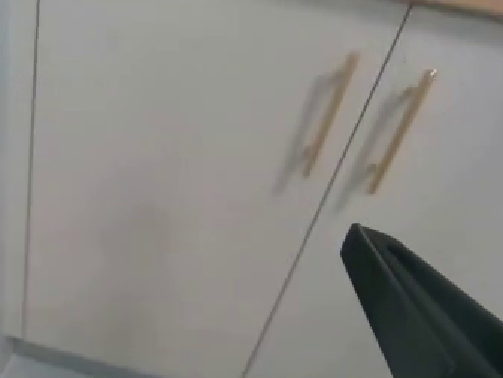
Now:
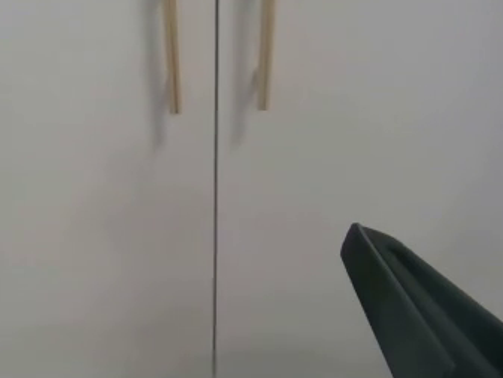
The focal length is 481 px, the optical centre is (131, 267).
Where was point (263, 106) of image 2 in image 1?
[371, 191]
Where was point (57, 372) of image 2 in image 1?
[105, 352]
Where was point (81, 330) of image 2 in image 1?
[144, 322]
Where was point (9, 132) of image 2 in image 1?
[166, 148]
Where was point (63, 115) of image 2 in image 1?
[215, 150]
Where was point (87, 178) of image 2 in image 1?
[210, 202]
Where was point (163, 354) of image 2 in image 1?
[203, 362]
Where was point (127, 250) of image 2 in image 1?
[215, 267]
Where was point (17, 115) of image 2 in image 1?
[178, 138]
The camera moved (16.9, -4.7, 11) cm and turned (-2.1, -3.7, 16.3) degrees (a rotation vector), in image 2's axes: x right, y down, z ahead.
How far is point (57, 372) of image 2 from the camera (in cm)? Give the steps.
Match in image 1: (105, 352)
Lens distortion: small
Without the rotation = (105, 352) rotated by (2.1, 3.7, -16.3) degrees = (158, 334)
Disparity in x = 158 − 57 = 101 px
Pixels from centre = 158 − 131 = 27 px
Depth = (focal length × move right − pixels from centre × move ahead) ÷ disparity = (481 × 16.9 − 27 × 11) ÷ 101 = (8128.9 − 297) ÷ 101 = 7831.9 ÷ 101 = 77.5 cm
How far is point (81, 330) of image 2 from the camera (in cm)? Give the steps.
Match in image 1: (144, 322)
Lens distortion: small
Without the rotation = (144, 322) rotated by (2.1, 3.7, -16.3) degrees = (187, 294)
Disparity in x = 187 − 81 = 106 px
Pixels from centre = 187 − 131 = 56 px
Depth = (focal length × move right − pixels from centre × move ahead) ÷ disparity = (481 × 16.9 − 56 × 11) ÷ 106 = (8128.9 − 616) ÷ 106 = 7512.9 ÷ 106 = 70.9 cm
